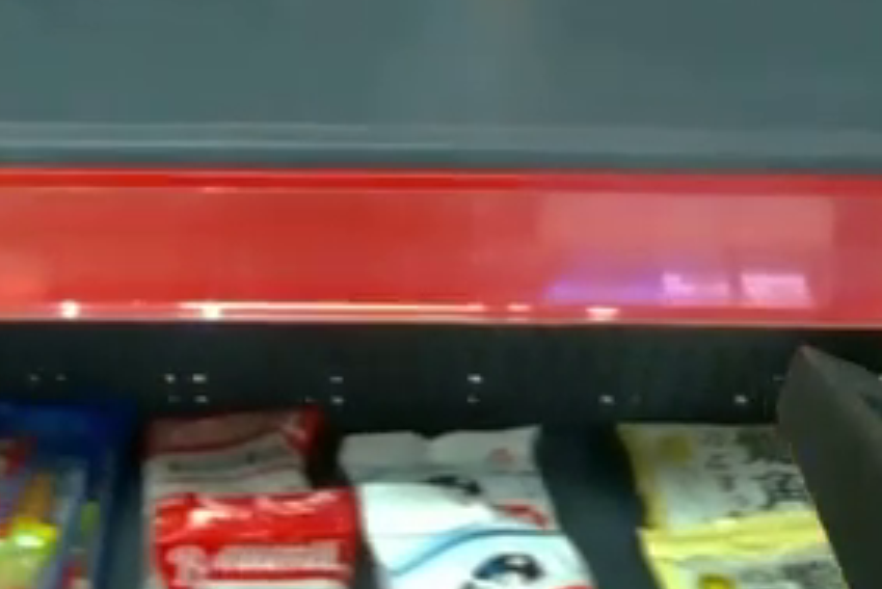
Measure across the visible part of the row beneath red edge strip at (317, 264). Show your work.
Actual span ~ 3.8 cm
Opposite edges: (317, 318), (318, 172)
Apparent span = sqrt((318 - 317)**2 + (318 - 172)**2) = 146 px
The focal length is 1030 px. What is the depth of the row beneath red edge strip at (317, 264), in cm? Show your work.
Depth = focal length * actual span / apparent span = 1030 * 3.8 / 146 = 26.8 cm
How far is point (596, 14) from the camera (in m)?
0.326
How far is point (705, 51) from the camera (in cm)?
30.7
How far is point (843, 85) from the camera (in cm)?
29.0
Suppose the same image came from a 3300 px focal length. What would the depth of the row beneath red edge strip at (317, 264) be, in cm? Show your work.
Depth = focal length * actual span / apparent span = 3300 * 3.8 / 146 = 85.9 cm
